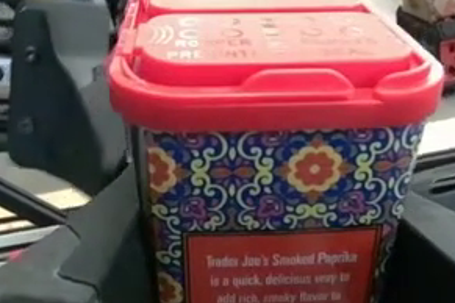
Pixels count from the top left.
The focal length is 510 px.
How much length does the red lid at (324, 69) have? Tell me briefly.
around 4.6 cm
